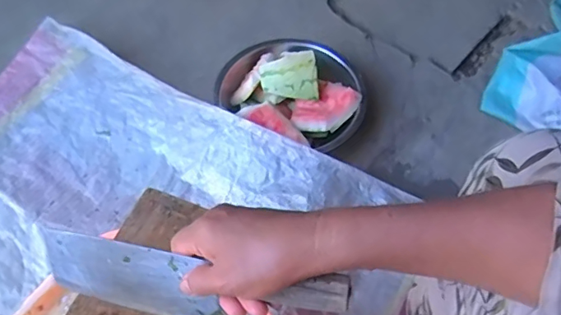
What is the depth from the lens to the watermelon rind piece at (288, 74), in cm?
88.4
